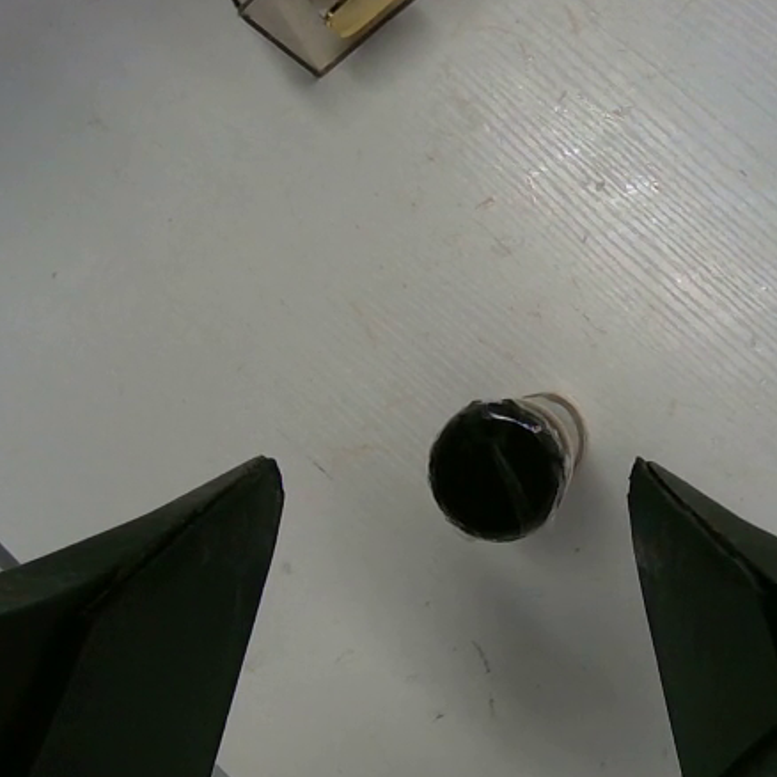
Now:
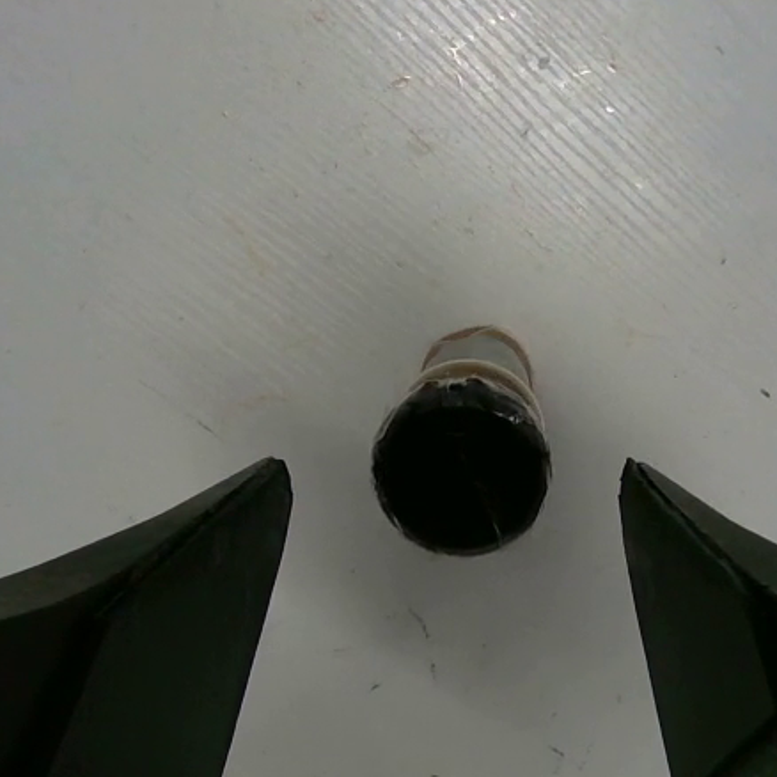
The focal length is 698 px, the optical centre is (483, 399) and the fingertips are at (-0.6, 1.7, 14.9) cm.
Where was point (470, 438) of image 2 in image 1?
[499, 442]
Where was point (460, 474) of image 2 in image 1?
[492, 471]
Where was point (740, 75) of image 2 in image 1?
[762, 192]
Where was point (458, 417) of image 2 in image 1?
[492, 426]
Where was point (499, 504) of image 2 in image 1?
[521, 497]
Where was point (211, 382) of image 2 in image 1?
[328, 431]
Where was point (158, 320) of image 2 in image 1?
[294, 380]
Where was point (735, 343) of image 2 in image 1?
[767, 415]
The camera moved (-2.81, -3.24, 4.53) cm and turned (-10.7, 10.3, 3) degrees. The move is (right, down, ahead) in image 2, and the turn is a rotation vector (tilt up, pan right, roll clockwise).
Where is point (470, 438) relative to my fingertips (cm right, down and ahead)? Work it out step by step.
Same point in image 1: (499, 442)
Lens distortion: small
Corrected for the turn = (499, 442) rotated by (10.7, -10.3, -3) degrees = (371, 313)
Shift in y = 313 - 438 = -125 px
Pixels from centre = 313 - 399 = -86 px
Depth = (focal length × move down - pixels from centre × move ahead) / shift = (698 × (-3.24) - (-86) × 4.53) / (-125) = (-2261.52 - (-389.58)) / (-125) = -1871.94 / (-125) = 15.0 cm
Right of the camera = (x - centre x) × depth / focal length = (470 - 483) × 15.0 / 698 = -0.3 cm
Down from the camera = (y - centre y) × depth / focal length = (438 - 399) × 15.0 / 698 = 0.8 cm
From the fingertips = (right, down, depth) - fingertips = (-0.3, 0.8, 15.0) - (-0.6, 1.7, 14.9) = (0.3, -0.9, 0.1) cm
Between the fingers? maybe
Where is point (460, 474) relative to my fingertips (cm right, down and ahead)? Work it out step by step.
Same point in image 1: (492, 471)
Lens distortion: small
Corrected for the turn = (492, 471) rotated by (10.7, -10.3, -3) degrees = (366, 343)
Shift in y = 343 - 474 = -131 px
Pixels from centre = 343 - 399 = -56 px
Depth = (focal length × move down - pixels from centre × move ahead) / shift = (698 × (-3.24) - (-56) × 4.53) / (-131) = (-2261.52 - (-253.68)) / (-131) = -2007.84 / (-131) = 15.3 cm
Right of the camera = (x - centre x) × depth / focal length = (460 - 483) × 15.3 / 698 = -0.5 cm
Down from the camera = (y - centre y) × depth / focal length = (474 - 399) × 15.3 / 698 = 1.6 cm
From the fingertips = (right, down, depth) - fingertips = (-0.5, 1.6, 15.3) - (-0.6, 1.7, 14.9) = (0.1, -0.1, 0.4) cm
Between the fingers? yes
